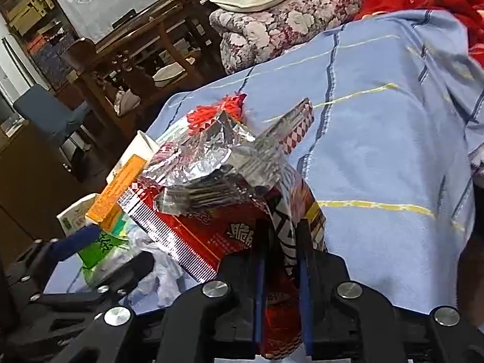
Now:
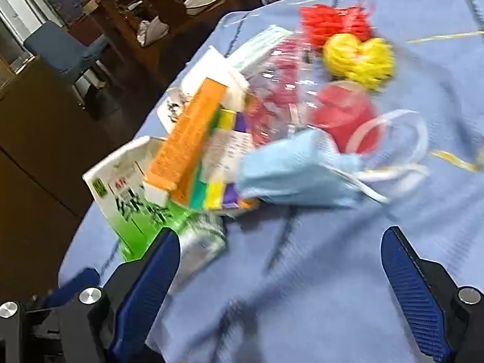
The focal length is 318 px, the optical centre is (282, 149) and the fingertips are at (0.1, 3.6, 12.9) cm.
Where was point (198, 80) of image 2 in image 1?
[128, 156]
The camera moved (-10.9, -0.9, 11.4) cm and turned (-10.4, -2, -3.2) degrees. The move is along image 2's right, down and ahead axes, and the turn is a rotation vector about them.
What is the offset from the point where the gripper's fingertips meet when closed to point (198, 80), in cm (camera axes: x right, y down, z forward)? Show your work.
In image 1: (128, 156)
Lens distortion: too large to triangulate
Depth ≈ 28.2 cm
Right of the camera ≈ -7.7 cm
Down from the camera ≈ -6.3 cm
From the fingertips = (right, down, depth) - fingertips = (-7.7, -6.3, 28.2) - (0.1, 3.6, 12.9) = (-7.8, -9.9, 15.3) cm
Would closing now pinch that exact spot? no
